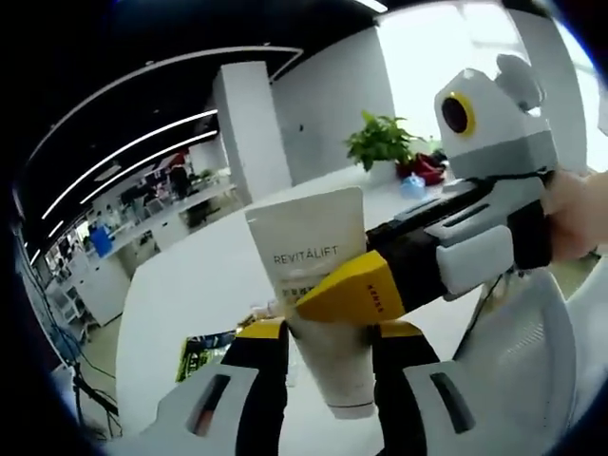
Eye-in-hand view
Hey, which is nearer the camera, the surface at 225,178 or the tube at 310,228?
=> the tube at 310,228
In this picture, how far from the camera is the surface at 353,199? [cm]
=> It's roughly 8.2 centimeters from the lens.
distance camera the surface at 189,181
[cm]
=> The surface at 189,181 sits about 315.1 centimeters away.
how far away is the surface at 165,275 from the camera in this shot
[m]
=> 0.591 meters, roughly.
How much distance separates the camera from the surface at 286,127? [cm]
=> The surface at 286,127 sits about 321.0 centimeters away.
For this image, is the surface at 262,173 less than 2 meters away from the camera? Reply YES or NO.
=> NO.
